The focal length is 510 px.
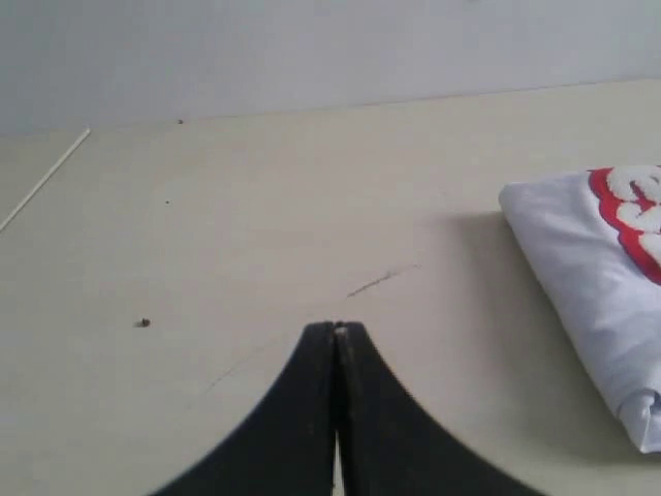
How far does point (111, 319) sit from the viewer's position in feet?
1.282

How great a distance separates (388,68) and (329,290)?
0.366m

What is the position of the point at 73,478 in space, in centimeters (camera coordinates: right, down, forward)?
(-14.3, 14.2, 28.8)

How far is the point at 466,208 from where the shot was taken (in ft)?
1.506

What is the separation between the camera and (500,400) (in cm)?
29.7

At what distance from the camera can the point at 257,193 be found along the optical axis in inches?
20.44

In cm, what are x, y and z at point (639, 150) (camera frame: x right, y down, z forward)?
(30.7, -7.4, 50.7)

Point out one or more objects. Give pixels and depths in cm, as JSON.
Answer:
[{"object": "white T-shirt", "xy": [594, 280], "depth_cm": 30.7}, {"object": "table", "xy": [208, 228], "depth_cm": 47.6}]

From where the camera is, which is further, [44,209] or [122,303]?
[44,209]

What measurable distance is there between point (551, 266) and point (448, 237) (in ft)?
0.334

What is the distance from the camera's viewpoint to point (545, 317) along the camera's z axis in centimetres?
34.3

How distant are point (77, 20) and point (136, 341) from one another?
0.435m

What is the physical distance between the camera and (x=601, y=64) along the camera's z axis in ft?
2.119

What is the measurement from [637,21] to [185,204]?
0.567m

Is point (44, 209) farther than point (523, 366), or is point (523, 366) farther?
point (44, 209)

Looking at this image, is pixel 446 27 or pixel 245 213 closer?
pixel 245 213

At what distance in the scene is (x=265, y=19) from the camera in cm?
60.7

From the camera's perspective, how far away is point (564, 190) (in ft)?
1.236
